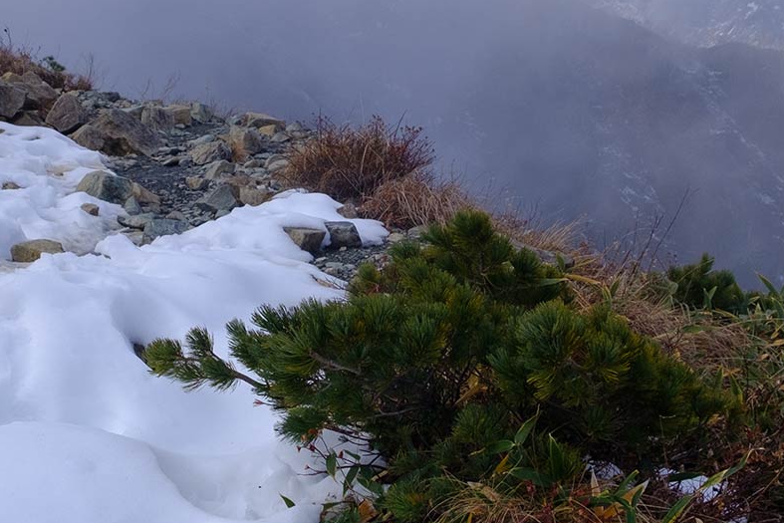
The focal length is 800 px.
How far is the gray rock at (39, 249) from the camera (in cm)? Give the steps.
Opposite edges: (10, 254), (63, 246)
Physical size ≈ 37.5 cm
Size in the image = sqrt((63 - 10)^2 + (254 - 246)^2) = 54 px
Distance from the camera = focal length * physical size / size in the image = 800 * 37.5 / 54 = 555.6 cm
